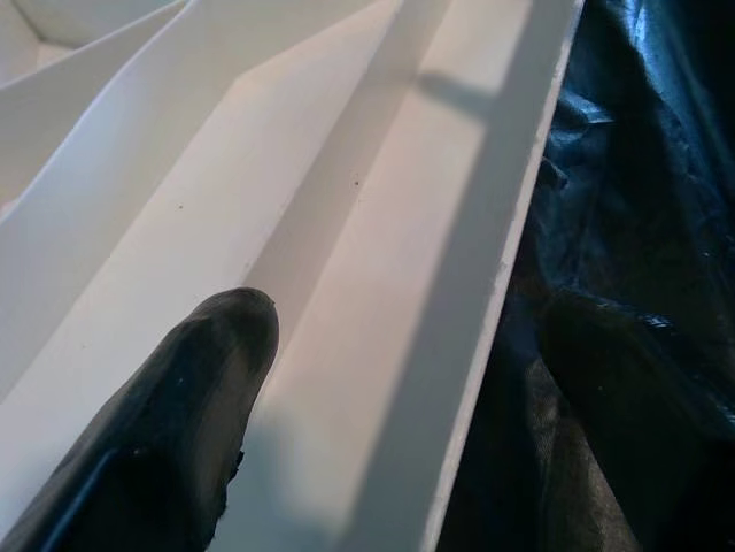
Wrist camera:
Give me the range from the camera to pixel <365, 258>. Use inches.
Around 5.1 in.

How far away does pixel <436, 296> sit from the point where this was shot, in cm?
Maybe 11.6 cm.

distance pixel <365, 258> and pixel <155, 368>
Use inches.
Somewhere around 2.8 in.

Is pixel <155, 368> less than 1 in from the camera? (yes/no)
No.

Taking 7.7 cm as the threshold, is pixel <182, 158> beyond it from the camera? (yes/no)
Yes.

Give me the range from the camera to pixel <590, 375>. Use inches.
3.3 in or so.

